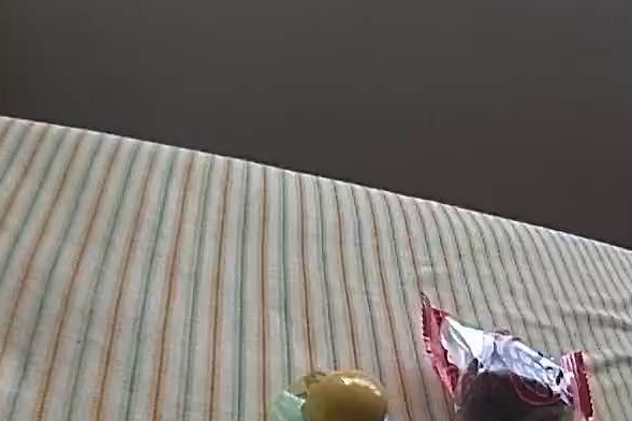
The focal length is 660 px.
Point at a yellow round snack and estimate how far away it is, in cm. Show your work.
Position in the image: (342, 405)
Edges: (304, 408), (386, 408)
Size in the image = 386 - 304 = 82 px
True size ≈ 2.8 cm
Depth = focal length * true size / size in the image = 660 * 2.8 / 82 = 22.5 cm
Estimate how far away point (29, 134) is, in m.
0.306
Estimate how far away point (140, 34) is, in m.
0.701
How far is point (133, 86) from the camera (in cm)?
74.2
